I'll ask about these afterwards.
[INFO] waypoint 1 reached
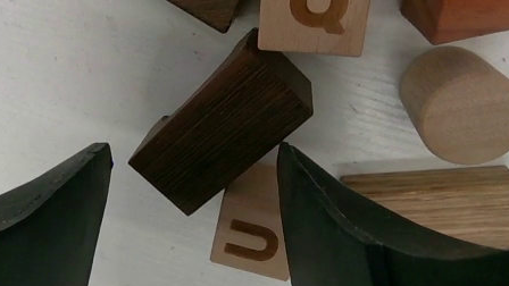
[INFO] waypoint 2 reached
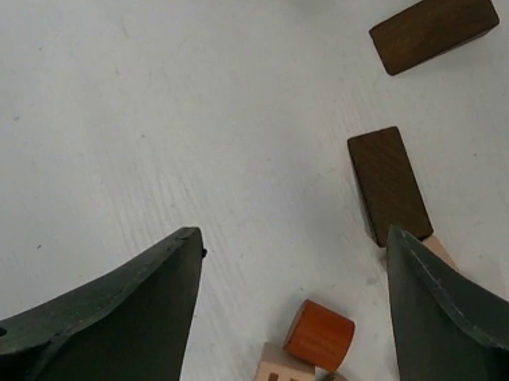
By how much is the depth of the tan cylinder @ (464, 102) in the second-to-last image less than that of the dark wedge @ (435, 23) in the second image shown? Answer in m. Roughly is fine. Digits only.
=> 0.15
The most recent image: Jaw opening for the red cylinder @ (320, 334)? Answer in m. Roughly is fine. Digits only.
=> 0.03
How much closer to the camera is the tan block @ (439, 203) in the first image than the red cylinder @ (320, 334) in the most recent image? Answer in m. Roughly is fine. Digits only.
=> 0.11
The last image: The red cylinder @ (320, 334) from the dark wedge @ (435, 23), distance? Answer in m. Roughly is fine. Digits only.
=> 0.17
